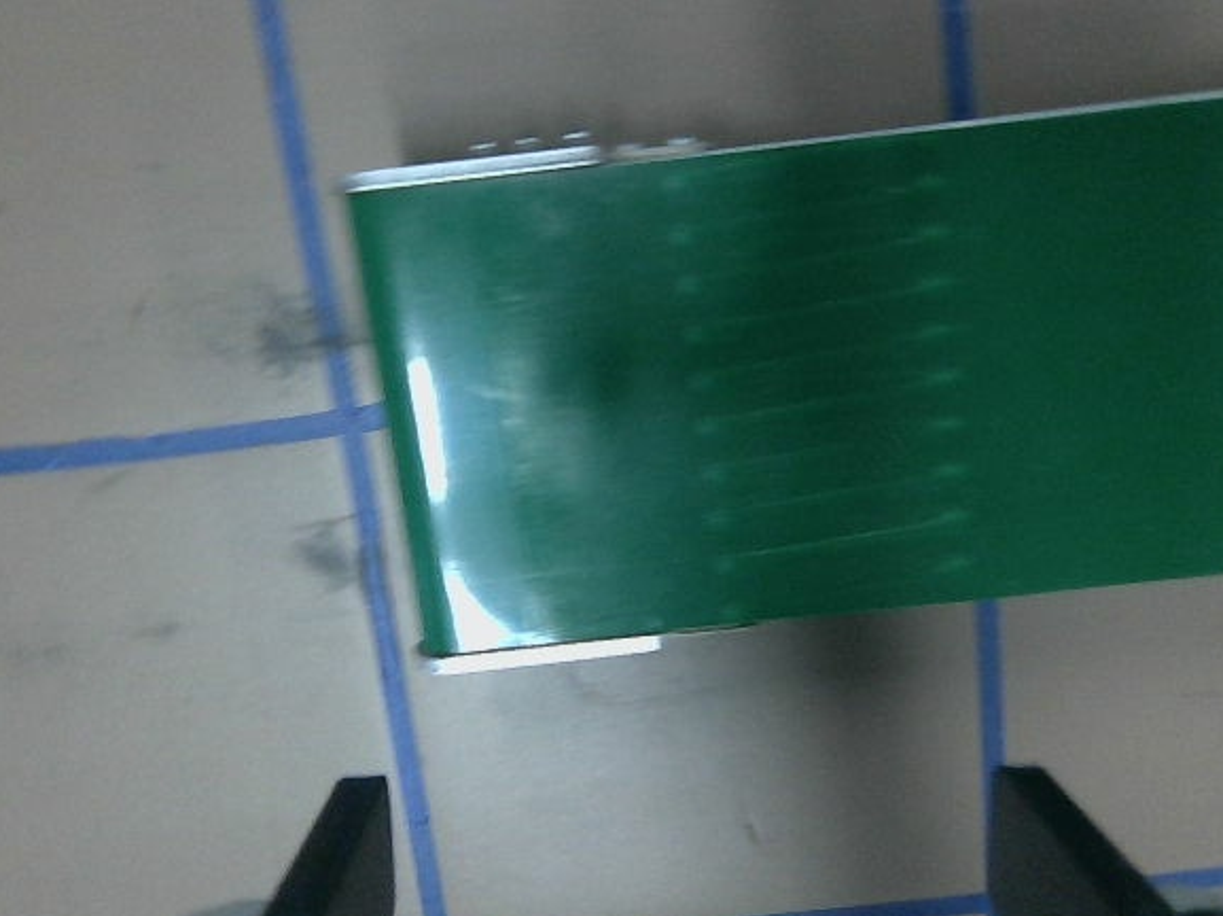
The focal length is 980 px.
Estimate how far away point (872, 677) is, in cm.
39.9
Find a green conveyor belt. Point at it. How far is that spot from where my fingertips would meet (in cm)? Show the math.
Where the fingertips would meet: pixel (681, 794), depth ≈ 16.0 cm
Green conveyor belt: pixel (893, 370), depth ≈ 30.7 cm
Ahead = object depth − fingertip depth = 30.7 − 16.0 = 14.7 cm
Right of the fingertips ≈ 7.7 cm
Down from the fingertips ≈ -8.0 cm
Distance = √(ahead² + right² + down²) = √(14.7² + 7.7² + (-8.0)²) = 18.4 cm
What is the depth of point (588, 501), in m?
0.31
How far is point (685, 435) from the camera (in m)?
0.31
